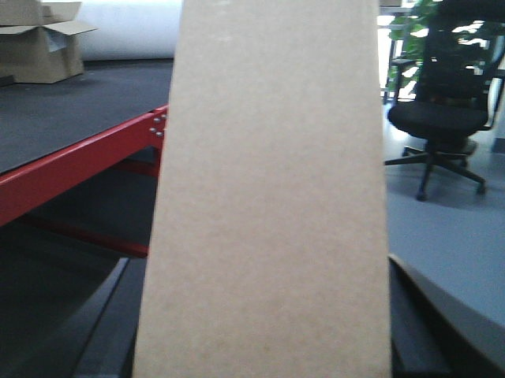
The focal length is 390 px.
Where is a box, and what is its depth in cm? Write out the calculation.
Position in the image: (268, 181)
Edge pixels: (158, 189), (385, 189)
Apparent size = 385 - 158 = 227 px
Actual size ≈ 4.8 cm
Depth = focal length · actual size / apparent size = 390 · 4.8 / 227 = 8.2 cm
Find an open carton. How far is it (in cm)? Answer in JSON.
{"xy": [39, 47], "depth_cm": 165.5}
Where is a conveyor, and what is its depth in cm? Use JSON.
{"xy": [72, 118], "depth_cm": 127.1}
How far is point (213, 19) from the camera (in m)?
0.093
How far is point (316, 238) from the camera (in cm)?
8.0
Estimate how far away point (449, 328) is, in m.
0.071
